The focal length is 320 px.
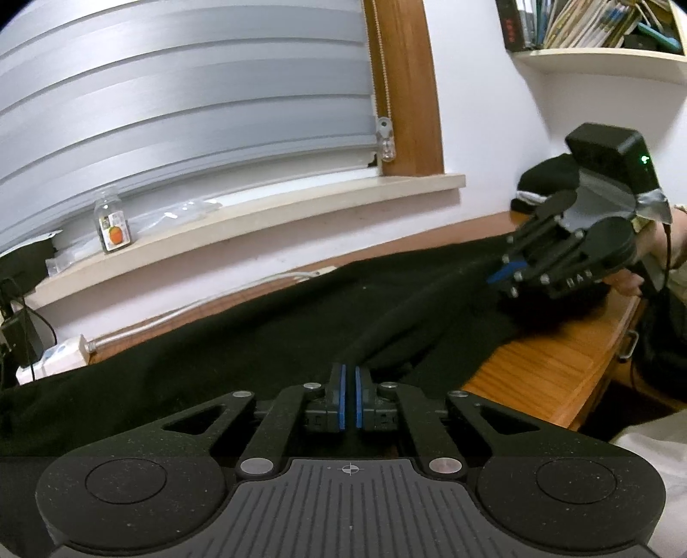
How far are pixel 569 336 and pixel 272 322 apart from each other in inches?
11.08

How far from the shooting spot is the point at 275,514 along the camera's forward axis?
0.045 meters

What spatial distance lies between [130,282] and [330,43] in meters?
0.540

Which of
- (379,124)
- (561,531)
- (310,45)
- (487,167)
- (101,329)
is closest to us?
(561,531)

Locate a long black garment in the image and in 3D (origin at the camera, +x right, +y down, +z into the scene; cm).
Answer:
(266, 339), at (-6.7, 3.6, 24.8)

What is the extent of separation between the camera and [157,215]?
418mm

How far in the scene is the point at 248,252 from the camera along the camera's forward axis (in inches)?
18.18

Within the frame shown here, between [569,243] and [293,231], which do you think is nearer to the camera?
[569,243]

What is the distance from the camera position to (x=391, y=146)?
58.5 centimetres

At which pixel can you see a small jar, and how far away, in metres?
(113, 225), 0.324 metres

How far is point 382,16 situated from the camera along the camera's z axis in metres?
0.463

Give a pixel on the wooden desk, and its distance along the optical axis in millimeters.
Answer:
(545,369), 232 millimeters

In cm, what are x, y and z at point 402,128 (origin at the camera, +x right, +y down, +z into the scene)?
(9.5, -31.5, 55.8)

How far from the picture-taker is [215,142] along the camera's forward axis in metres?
0.440

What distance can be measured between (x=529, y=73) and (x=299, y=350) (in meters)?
1.030

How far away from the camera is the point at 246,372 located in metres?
0.217

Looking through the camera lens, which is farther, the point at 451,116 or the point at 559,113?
the point at 559,113

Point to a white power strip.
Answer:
(56,358)

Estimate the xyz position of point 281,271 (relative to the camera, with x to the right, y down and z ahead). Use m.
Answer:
(-0.110, -0.034, 0.499)

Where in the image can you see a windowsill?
[258, 214]

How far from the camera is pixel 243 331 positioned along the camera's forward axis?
0.815ft

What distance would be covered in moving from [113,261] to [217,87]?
0.313 m
